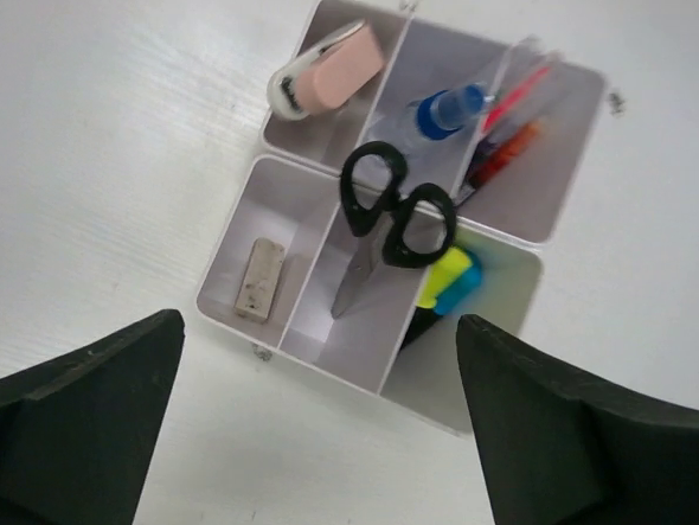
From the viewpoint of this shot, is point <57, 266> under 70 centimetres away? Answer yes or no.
yes
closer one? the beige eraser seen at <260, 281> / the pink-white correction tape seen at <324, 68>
the pink-white correction tape
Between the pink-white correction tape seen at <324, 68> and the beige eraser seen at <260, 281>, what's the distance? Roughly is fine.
14 centimetres
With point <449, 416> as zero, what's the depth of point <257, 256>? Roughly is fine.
8 centimetres
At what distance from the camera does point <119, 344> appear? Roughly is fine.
11 centimetres
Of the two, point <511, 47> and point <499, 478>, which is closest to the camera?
point <499, 478>
